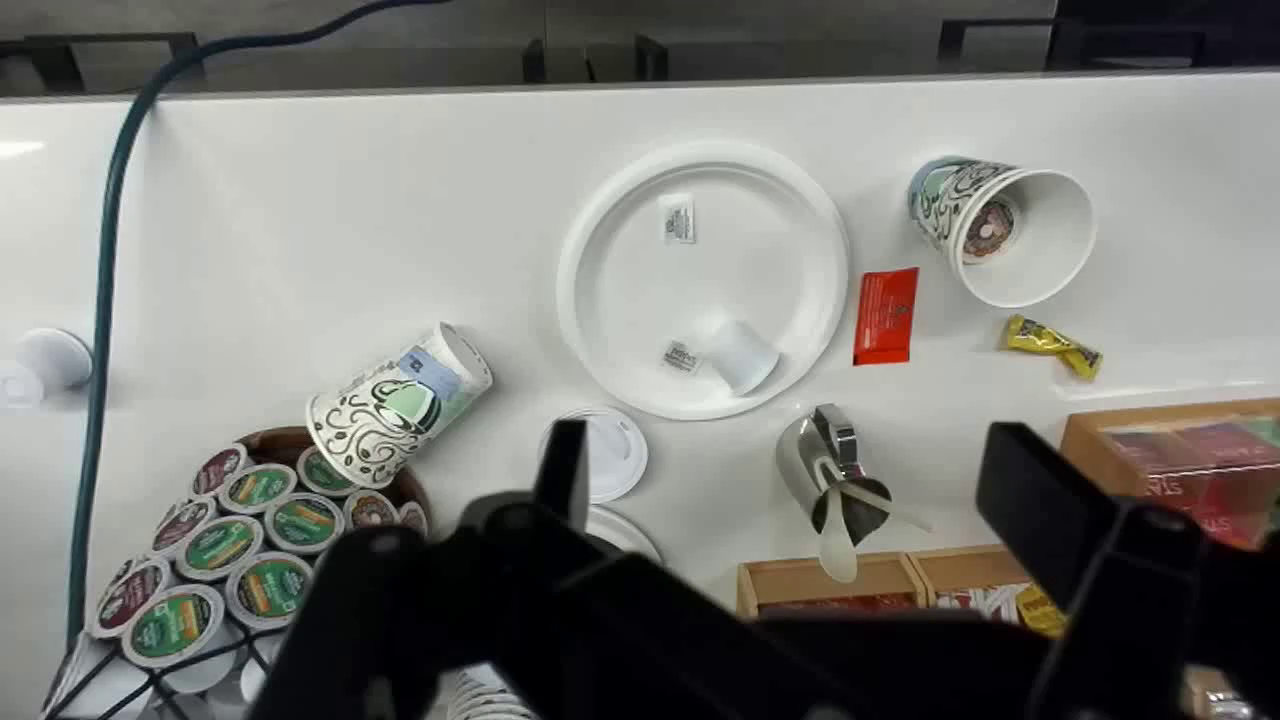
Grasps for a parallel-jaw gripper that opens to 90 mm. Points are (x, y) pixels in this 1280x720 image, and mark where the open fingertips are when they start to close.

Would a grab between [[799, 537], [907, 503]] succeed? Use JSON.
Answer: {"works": true}

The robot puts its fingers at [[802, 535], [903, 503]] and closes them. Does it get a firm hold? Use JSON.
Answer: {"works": true}

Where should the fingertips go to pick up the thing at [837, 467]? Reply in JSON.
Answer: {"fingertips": [[801, 530], [905, 502]]}

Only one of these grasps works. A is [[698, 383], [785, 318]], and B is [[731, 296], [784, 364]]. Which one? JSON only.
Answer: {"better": "A", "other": "slips"}

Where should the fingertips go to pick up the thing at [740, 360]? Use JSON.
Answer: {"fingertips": [[716, 377], [762, 330]]}

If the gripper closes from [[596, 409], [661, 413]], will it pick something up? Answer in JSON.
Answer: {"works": false, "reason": "blocked"}

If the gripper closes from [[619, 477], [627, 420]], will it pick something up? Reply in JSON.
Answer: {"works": false, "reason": "too_narrow"}

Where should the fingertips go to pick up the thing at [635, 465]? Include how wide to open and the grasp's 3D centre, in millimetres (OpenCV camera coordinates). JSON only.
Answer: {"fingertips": [[588, 450], [656, 448]], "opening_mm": 59, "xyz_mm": [-17, 74, 631]}

